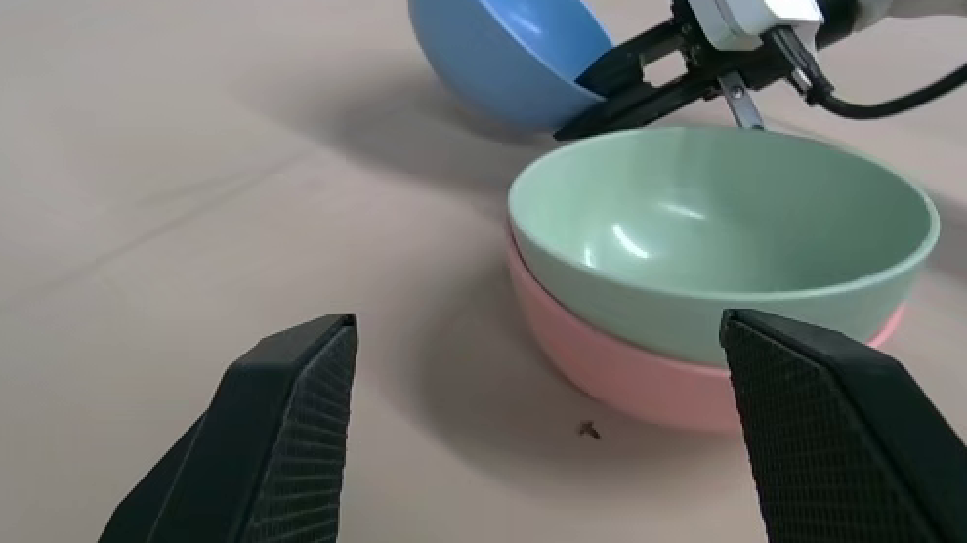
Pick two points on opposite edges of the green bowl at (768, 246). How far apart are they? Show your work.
True span ≈ 12.3 cm
Opposite edges: (518, 246), (934, 246)
Span in pixels = 934 − 518 = 416 px
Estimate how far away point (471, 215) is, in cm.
37.9
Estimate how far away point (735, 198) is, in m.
0.322
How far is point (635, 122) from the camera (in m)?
0.367
